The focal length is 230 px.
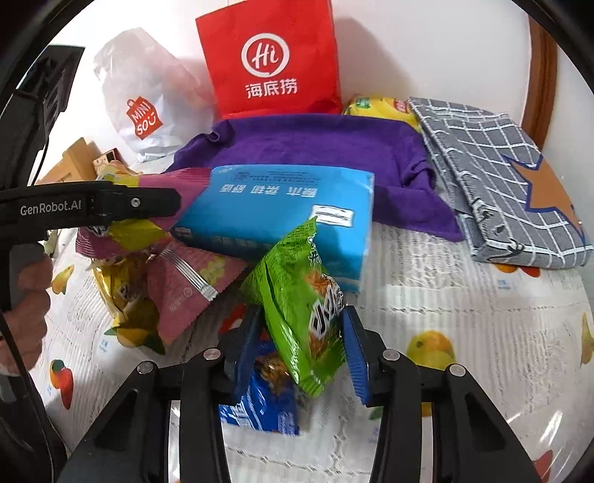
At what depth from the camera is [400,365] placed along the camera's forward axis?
0.068 meters

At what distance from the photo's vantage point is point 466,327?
136mm

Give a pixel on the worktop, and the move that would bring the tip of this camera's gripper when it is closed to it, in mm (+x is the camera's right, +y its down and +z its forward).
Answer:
(464, 297), offset (133, 0, 21)

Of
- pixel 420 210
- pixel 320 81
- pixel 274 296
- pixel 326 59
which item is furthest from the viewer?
pixel 320 81

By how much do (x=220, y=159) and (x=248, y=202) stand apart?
0.738 feet

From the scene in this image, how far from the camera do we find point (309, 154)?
0.302m

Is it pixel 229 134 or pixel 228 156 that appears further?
pixel 229 134

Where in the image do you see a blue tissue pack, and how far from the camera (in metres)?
(282,212), 0.148 metres

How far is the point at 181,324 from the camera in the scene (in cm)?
13.4

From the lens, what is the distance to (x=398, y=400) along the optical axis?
0.053m

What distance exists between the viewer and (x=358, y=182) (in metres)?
0.160

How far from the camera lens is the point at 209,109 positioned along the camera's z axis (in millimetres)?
371

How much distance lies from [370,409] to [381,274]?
10.5 cm

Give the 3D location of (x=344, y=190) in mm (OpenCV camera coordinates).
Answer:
(30, -43, 153)

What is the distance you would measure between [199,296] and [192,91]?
418mm

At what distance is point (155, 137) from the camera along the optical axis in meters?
0.362

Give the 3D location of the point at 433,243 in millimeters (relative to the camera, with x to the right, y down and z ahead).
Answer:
(123, -8, 188)

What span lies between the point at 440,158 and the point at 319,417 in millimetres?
323

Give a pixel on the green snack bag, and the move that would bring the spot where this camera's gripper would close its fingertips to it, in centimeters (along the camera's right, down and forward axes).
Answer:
(301, 308), offset (-0.1, -1.2, -2.9)

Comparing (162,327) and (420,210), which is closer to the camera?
(162,327)
